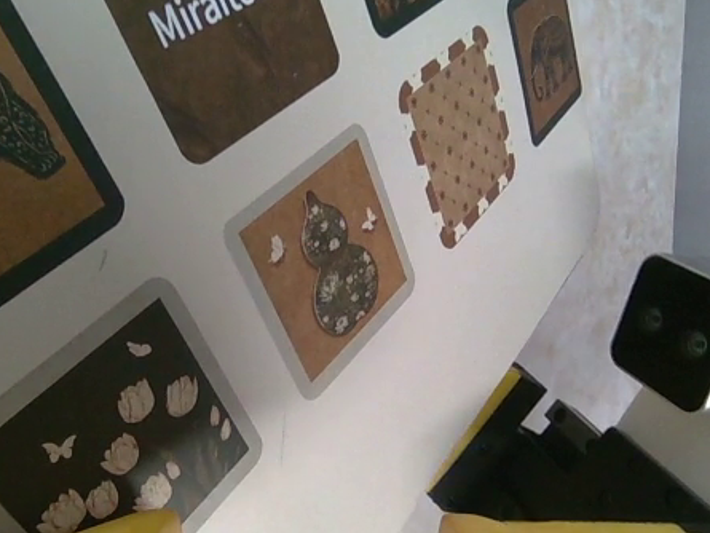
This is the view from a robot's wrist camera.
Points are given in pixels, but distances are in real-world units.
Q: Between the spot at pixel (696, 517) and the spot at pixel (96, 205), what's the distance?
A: About 18.4 centimetres.
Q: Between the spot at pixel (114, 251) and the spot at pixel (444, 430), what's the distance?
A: About 9.6 centimetres.
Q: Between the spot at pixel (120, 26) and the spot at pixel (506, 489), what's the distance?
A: About 21.1 centimetres.
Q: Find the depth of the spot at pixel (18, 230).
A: About 7.4 centimetres.
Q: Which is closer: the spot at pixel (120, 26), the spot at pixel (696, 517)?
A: The spot at pixel (120, 26).
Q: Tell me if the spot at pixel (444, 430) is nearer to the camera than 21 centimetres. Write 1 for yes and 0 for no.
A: 1
